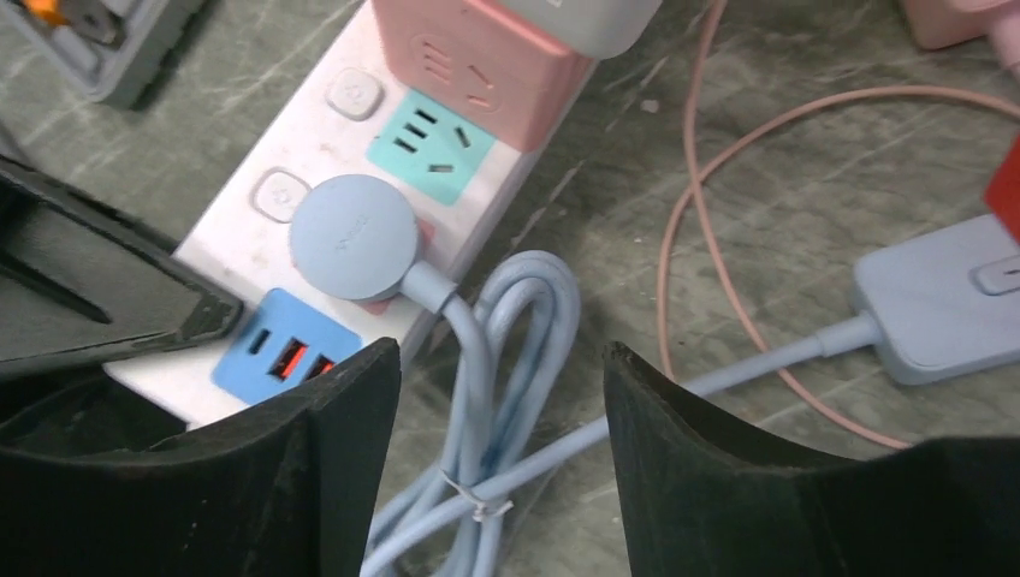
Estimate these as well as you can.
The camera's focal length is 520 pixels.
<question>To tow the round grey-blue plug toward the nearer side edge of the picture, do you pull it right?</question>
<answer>No.</answer>
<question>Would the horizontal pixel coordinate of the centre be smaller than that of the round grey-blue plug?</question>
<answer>No.</answer>
